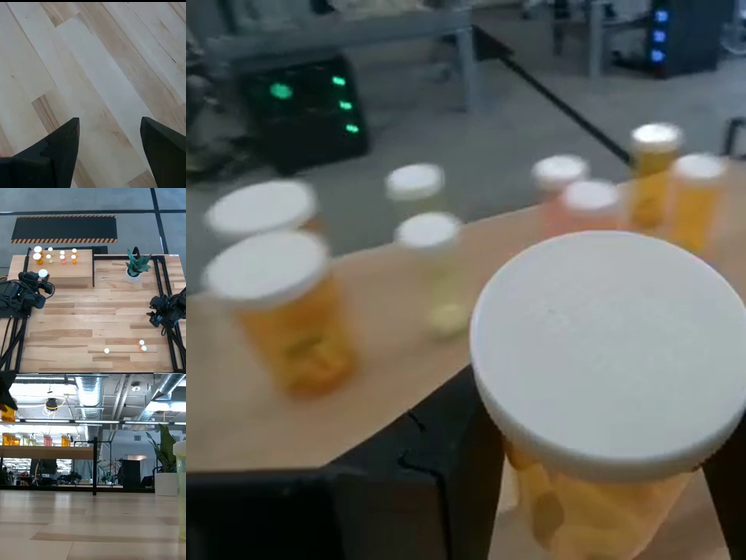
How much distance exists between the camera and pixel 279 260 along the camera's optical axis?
0.727 ft

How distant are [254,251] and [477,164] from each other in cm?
229.2

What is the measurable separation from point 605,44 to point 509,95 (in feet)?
2.846

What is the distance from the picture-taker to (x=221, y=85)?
3.099 metres

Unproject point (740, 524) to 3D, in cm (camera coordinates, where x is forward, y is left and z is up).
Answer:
(7.3, -4.3, -3.9)

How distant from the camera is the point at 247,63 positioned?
2412 millimetres

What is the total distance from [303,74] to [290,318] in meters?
2.480

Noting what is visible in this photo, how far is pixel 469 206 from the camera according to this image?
7.129 feet

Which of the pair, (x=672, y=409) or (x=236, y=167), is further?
(x=236, y=167)

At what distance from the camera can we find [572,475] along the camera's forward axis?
67mm

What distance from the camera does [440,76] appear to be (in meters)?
3.153

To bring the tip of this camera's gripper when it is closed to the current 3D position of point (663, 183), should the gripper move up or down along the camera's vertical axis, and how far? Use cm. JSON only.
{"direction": "up", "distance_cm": 8.2}

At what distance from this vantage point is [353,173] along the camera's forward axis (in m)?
2.495

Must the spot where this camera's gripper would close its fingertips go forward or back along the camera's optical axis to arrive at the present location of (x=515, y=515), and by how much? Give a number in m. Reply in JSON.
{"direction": "forward", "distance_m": 0.085}

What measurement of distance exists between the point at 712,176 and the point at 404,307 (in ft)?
0.601

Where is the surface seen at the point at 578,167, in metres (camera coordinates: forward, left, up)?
(0.276, -0.063, 0.063)

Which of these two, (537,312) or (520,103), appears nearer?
(537,312)

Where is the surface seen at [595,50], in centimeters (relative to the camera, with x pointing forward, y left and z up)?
(316.7, -84.1, 148.5)

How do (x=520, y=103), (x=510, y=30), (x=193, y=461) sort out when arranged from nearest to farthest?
(x=193, y=461) → (x=520, y=103) → (x=510, y=30)

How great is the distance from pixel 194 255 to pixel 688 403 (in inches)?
90.52

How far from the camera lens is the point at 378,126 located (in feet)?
9.435

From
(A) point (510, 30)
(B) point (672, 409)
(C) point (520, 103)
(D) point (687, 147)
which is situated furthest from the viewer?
(A) point (510, 30)

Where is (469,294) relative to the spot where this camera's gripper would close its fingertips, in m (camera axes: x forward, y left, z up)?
(0.185, 0.024, 0.012)

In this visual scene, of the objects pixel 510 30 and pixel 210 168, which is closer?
pixel 210 168

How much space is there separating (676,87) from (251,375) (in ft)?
10.849

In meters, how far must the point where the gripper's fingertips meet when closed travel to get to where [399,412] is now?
0.149

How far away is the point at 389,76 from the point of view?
308.3cm
